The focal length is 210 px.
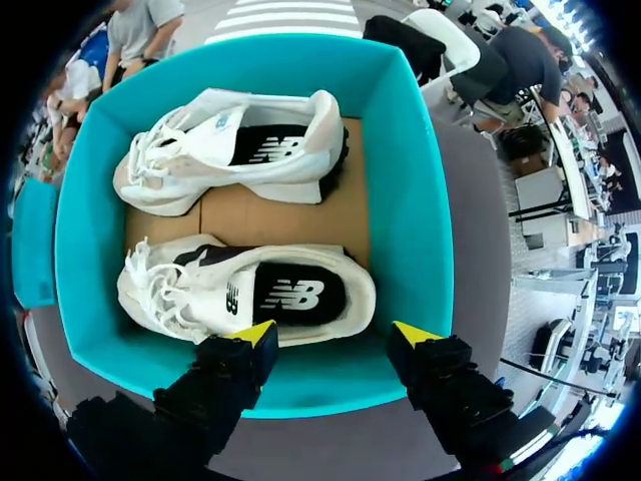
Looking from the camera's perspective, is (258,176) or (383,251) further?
(383,251)

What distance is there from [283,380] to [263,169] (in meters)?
0.165

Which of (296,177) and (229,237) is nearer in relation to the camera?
(296,177)

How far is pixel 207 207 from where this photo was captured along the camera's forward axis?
0.221 meters

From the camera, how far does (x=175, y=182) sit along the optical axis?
14.2 centimetres

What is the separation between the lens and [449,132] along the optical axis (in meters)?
0.301

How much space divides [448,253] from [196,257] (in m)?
0.196

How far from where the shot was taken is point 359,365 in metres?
0.159

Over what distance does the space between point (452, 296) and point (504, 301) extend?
324 millimetres

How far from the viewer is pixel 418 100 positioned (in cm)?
12.9

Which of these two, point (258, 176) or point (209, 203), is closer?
point (258, 176)

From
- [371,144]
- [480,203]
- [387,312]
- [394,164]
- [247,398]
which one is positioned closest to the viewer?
[247,398]

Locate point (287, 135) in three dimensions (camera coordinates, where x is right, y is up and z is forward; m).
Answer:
(-0.048, 0.115, 0.195)

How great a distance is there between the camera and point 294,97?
152 mm

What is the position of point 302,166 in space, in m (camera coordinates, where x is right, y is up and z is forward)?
(-0.025, 0.063, 0.158)

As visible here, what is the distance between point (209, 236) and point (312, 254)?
14.5cm

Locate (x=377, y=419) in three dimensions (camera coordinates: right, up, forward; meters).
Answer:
(0.068, -0.278, 0.250)

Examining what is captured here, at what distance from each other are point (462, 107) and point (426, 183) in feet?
6.427

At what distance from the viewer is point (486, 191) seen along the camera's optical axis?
1.011 feet

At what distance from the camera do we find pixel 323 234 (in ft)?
0.800

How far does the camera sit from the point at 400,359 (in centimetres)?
9.2

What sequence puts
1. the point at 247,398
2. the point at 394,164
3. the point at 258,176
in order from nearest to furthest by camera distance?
the point at 247,398
the point at 258,176
the point at 394,164

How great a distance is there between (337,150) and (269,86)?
0.124m
